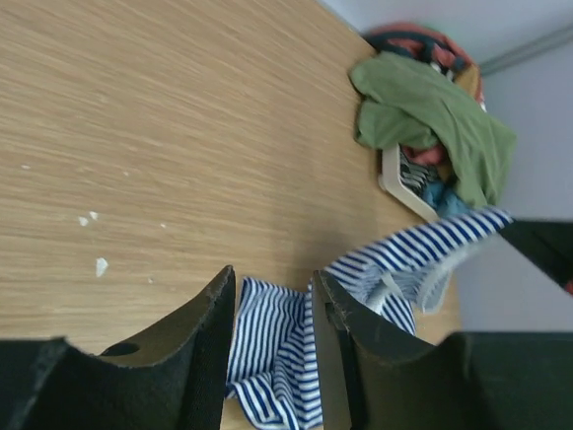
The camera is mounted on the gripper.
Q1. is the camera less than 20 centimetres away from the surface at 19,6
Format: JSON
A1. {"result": false}

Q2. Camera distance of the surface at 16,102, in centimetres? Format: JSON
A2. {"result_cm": 30.6}

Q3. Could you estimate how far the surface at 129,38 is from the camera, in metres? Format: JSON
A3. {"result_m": 0.391}

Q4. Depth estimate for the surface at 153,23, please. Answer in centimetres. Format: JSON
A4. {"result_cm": 41.5}

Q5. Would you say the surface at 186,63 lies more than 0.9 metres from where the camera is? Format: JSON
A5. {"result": false}

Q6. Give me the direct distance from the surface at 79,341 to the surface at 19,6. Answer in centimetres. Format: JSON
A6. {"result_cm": 28.2}

